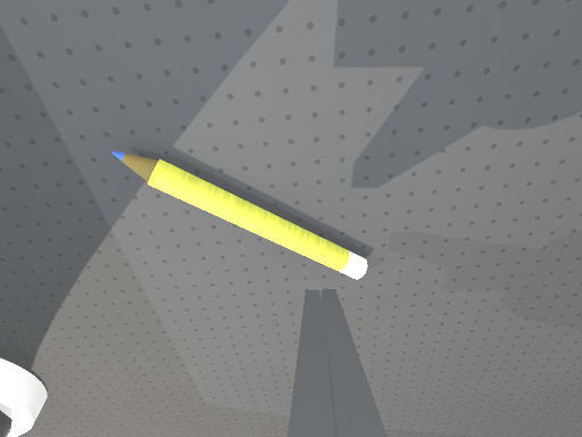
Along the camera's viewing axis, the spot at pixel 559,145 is 5.1 in out.
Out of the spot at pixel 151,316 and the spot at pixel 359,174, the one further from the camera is the spot at pixel 151,316.
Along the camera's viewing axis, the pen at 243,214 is 5.4 in out.
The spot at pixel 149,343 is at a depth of 8.2 in.
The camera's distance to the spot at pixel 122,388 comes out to 9.5 in.
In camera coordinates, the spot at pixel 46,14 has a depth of 4.0 in.
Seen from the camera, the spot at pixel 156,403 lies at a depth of 10.1 in.
